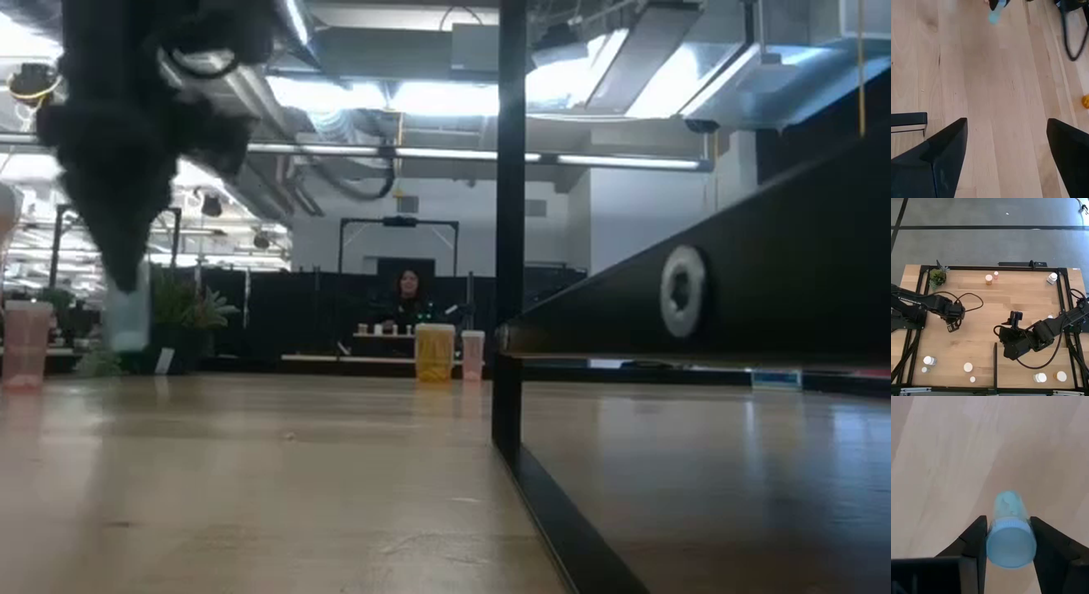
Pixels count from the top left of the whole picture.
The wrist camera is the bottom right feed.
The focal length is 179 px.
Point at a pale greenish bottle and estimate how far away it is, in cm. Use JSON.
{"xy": [1008, 530], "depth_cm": 8.5}
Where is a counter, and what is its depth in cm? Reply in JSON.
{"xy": [926, 461], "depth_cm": 18.0}
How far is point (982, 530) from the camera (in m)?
0.09
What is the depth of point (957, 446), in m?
0.17
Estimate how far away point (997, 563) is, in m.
0.09
